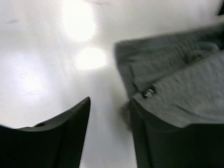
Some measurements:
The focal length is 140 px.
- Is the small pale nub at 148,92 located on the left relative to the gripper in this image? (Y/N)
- N
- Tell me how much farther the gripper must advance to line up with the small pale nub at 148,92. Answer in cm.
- Something like 3.9cm.
